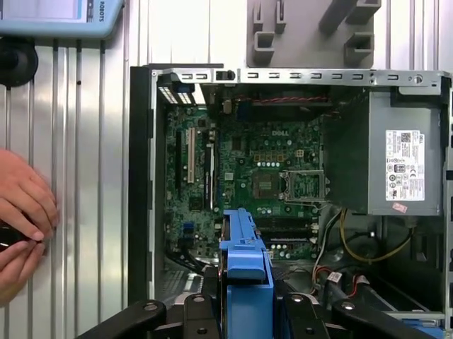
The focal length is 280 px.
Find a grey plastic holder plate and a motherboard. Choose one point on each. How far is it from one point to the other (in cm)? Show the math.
Grey plastic holder plate: at (287, 37), depth ≈ 46.1 cm
Motherboard: at (228, 162), depth ≈ 44.7 cm
Gap across the image ≈ 23.0 cm
Depth gap = 46.1 − 44.7 = 1.4 cm
Distance = √(gap across the image² + depth gap²) = √(23.0² + 1.4²) = 23.0 cm
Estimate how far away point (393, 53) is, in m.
0.47
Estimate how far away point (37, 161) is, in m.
0.47
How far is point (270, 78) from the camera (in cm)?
29.1
